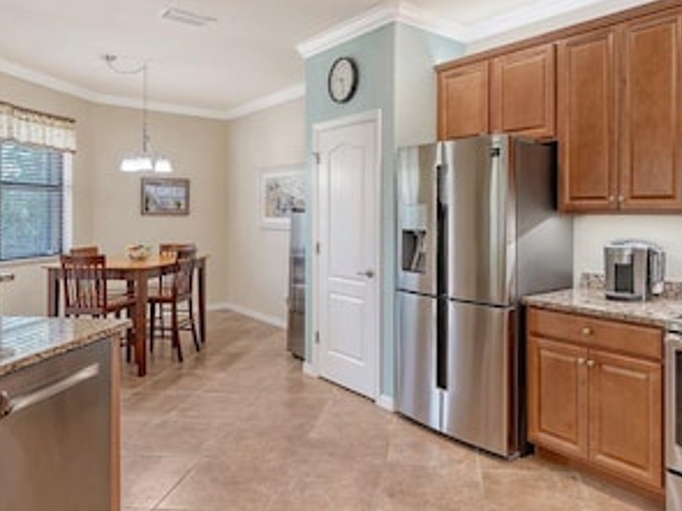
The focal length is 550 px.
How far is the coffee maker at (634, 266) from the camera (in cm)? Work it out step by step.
Endpoints: (604, 269), (665, 269)
True span ~ 30.4 cm
Span in pixels = 665 - 604 = 61 px
Distance from the camera = focal length * true span / span in pixels = 550 * 30.4 / 61 = 274.1 cm
